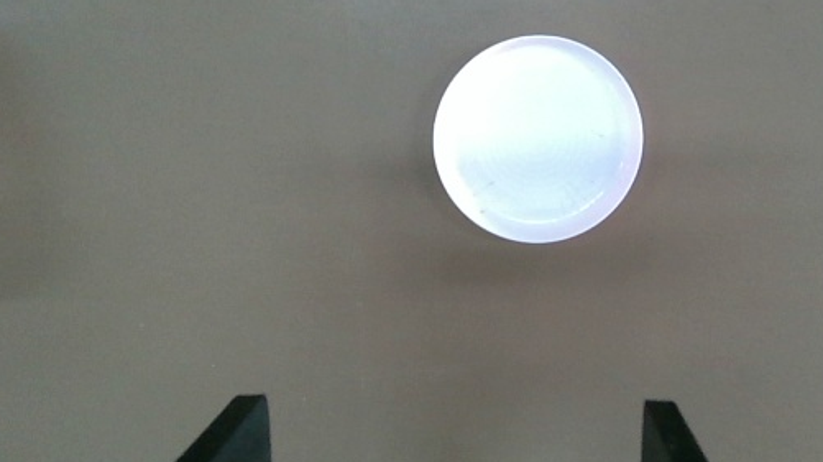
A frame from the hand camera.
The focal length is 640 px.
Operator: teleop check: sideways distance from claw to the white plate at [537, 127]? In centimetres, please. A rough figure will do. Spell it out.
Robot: right: five centimetres
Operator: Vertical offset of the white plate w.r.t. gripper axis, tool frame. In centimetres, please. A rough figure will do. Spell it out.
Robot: up: six centimetres
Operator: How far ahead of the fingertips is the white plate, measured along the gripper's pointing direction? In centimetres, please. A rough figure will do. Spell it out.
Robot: forty-two centimetres
